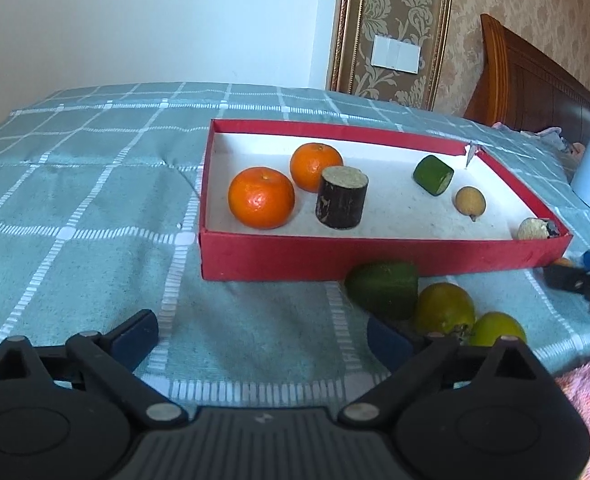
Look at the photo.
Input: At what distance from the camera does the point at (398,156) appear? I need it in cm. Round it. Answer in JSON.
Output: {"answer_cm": 36}
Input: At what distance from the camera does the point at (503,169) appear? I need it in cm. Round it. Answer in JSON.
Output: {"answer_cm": 33}
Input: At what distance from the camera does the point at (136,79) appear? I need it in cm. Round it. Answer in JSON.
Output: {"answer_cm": 71}
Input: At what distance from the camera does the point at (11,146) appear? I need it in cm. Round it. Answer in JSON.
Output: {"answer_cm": 30}
